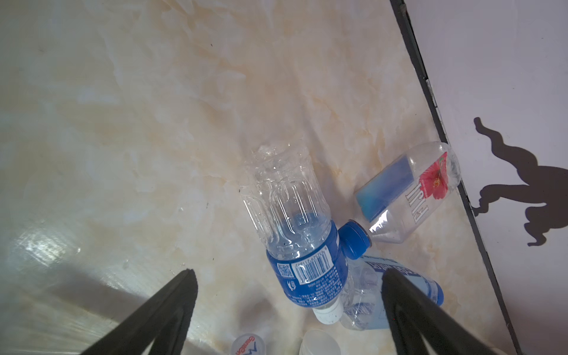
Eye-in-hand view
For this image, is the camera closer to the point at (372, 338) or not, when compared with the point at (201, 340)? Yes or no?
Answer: no
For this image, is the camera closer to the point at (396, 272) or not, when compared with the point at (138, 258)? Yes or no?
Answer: yes
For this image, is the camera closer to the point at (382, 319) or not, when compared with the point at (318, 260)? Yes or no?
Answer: no
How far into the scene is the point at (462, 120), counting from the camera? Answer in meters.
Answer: approx. 0.288 meters
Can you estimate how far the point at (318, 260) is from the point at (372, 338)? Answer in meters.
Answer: approx. 0.219 meters
